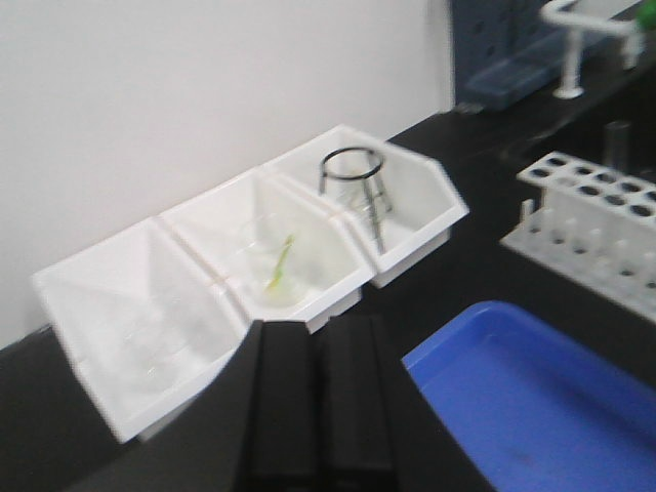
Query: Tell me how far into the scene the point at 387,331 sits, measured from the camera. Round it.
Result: roughly 23 in
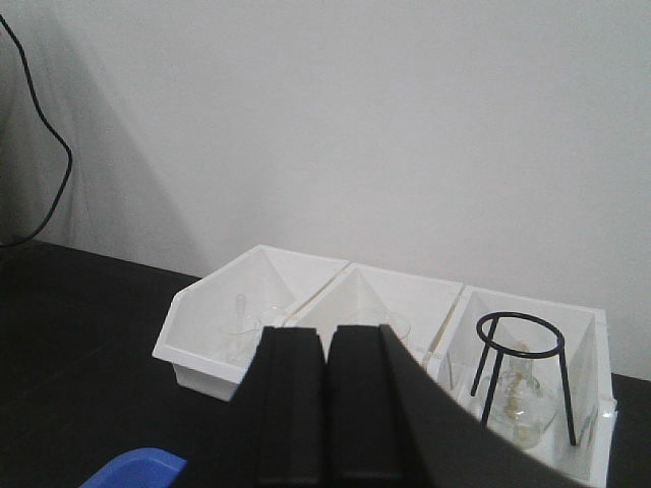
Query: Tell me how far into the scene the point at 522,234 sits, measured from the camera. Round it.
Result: roughly 25 in
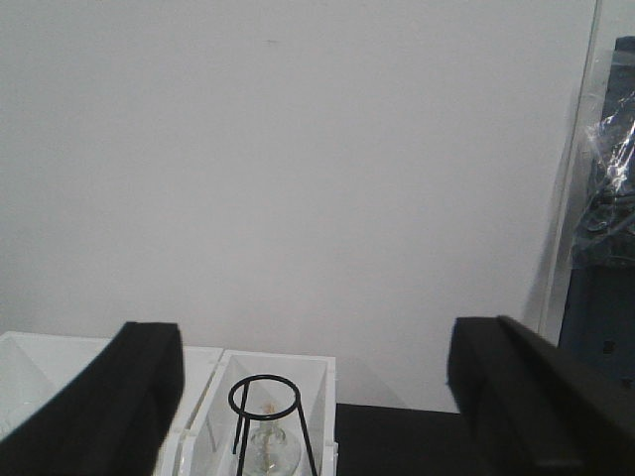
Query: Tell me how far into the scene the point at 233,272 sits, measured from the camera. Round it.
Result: roughly 28 in
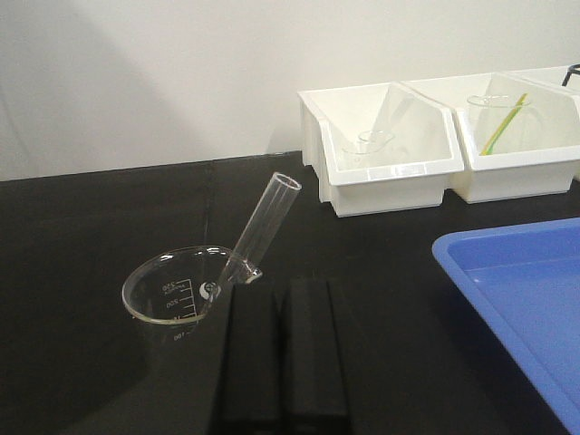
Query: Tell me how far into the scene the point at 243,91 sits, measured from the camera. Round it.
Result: roughly 28 in
